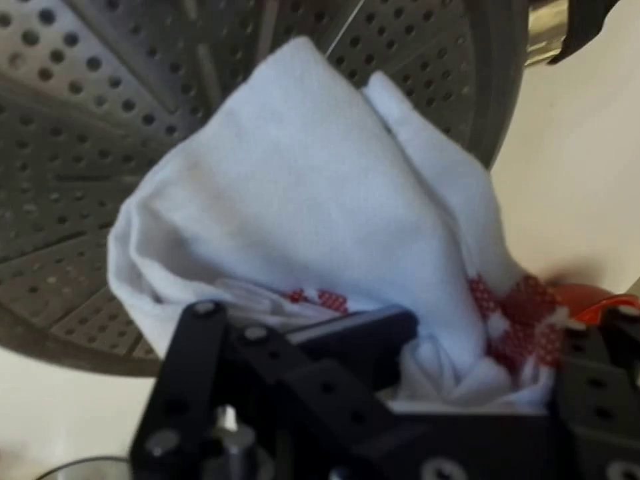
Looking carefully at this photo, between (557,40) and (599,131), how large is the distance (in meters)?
0.157

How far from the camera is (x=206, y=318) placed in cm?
12.3

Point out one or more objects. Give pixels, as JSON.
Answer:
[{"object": "cloth", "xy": [309, 167]}]

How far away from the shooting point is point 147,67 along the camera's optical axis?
150 mm

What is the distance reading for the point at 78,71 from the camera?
5.65 inches

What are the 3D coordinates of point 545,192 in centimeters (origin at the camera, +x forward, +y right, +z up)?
(36.7, 16.7, 3.5)

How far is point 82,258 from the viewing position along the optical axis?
0.595ft

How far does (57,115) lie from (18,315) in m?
0.086

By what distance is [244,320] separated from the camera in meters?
0.132

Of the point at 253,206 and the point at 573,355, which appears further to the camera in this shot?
the point at 253,206

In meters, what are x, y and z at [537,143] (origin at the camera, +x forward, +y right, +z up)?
(0.331, 0.146, 0.065)

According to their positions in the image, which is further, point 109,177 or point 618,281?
point 618,281

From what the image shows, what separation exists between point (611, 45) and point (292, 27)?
244 millimetres

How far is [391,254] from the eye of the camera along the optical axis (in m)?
0.135

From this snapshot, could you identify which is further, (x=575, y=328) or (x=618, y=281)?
(x=618, y=281)

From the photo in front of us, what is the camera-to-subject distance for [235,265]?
0.468 ft

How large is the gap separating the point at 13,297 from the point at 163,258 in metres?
0.083

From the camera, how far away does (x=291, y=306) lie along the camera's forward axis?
140 millimetres
